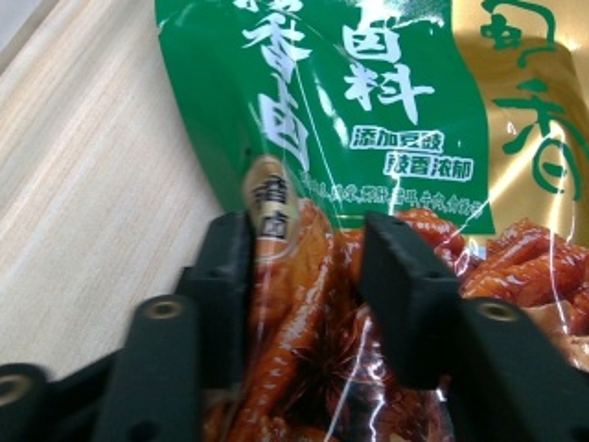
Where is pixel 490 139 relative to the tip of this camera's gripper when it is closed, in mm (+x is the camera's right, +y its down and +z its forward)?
(54, -31, 5)

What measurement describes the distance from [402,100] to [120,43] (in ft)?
0.335

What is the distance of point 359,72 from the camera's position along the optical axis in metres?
0.111

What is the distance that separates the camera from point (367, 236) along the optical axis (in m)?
0.089

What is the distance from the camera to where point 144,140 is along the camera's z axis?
0.126 metres

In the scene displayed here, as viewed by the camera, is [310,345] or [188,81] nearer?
[310,345]

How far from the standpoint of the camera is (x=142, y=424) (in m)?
0.045

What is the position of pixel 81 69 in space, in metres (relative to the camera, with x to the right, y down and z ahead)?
(-0.075, -0.053, 0.136)

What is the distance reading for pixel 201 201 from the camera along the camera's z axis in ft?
0.392

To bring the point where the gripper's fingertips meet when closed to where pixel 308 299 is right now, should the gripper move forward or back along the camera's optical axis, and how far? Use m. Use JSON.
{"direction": "back", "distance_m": 0.031}

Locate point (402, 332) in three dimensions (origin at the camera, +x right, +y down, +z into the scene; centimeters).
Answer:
(1.9, 2.0, 7.4)

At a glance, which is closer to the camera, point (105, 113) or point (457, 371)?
point (457, 371)

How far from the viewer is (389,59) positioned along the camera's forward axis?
0.129 meters

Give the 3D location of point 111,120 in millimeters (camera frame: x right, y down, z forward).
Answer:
(-61, -33, 128)

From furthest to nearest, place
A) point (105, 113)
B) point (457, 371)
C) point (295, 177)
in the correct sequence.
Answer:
point (105, 113)
point (295, 177)
point (457, 371)

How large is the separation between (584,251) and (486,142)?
0.129 feet

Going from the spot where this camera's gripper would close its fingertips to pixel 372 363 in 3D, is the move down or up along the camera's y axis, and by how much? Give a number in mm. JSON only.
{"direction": "down", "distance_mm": 21}

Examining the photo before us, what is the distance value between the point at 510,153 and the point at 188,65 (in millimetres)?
96

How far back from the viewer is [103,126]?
0.127 m

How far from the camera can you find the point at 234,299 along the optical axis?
0.070m

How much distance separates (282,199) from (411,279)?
3.4 centimetres

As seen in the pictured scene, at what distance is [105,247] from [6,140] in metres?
0.052

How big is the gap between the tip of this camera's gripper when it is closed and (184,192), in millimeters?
40

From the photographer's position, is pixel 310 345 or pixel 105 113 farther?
pixel 105 113

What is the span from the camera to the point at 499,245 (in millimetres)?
94

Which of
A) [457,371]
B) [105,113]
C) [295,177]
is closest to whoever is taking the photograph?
[457,371]

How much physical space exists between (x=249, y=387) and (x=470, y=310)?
0.042 metres
